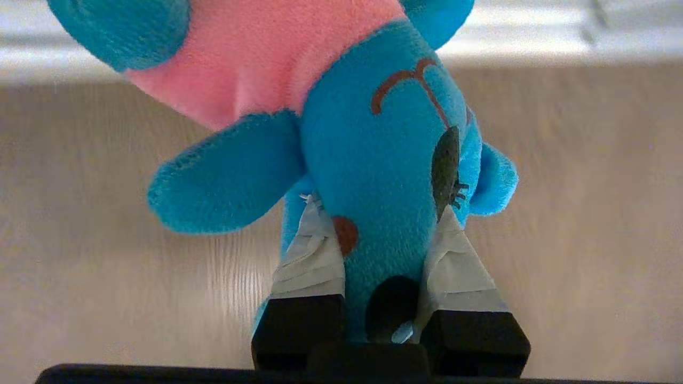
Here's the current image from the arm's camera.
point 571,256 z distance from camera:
70.0 cm
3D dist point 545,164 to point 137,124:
69.3 cm
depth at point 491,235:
67.9 cm
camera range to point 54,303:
46.7 cm
